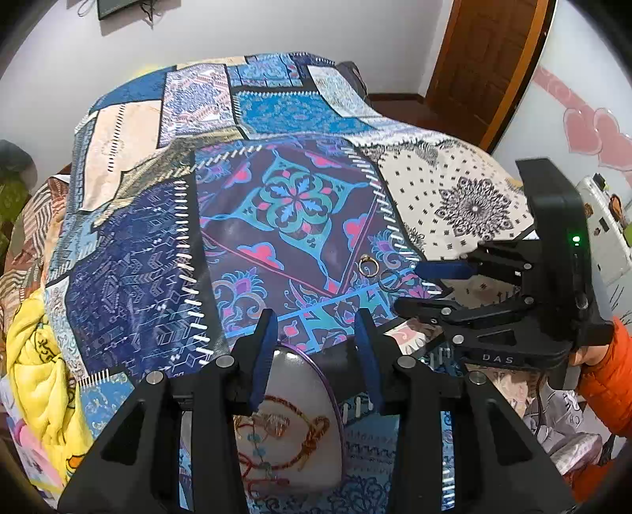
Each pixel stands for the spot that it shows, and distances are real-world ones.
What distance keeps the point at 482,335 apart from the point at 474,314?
18 mm

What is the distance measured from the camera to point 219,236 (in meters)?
0.199

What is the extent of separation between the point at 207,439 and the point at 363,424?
0.416 feet

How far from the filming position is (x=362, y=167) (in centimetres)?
26.0

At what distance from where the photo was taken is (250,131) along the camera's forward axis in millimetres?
333

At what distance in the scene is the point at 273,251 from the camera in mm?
204

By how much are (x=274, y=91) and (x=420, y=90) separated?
76.76 inches

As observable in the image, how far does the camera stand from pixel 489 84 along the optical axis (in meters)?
1.060

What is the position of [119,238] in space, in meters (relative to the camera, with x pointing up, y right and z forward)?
(0.017, -0.202, 0.187)

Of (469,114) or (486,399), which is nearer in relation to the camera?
(486,399)

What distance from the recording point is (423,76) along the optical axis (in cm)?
157.4

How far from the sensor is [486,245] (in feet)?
0.606

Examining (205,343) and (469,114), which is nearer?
(205,343)

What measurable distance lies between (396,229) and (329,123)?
316 mm

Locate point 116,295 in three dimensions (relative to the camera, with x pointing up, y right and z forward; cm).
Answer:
(-3.7, -17.8, 15.9)

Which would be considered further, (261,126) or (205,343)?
(261,126)

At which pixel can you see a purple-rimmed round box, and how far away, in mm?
(300, 419), 113 mm

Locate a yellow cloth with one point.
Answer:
(36,380)

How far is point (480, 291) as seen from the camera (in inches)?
8.35

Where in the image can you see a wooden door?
(486, 59)
